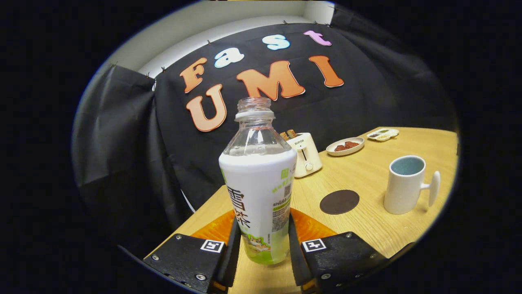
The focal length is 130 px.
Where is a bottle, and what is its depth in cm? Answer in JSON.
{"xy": [259, 183], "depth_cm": 8.1}
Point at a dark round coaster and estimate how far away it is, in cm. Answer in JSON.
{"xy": [339, 201], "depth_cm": 23.8}
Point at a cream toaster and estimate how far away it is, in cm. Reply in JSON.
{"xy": [306, 154], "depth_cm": 43.4}
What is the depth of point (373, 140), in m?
0.44
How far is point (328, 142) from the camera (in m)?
0.69
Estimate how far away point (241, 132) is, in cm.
9.5
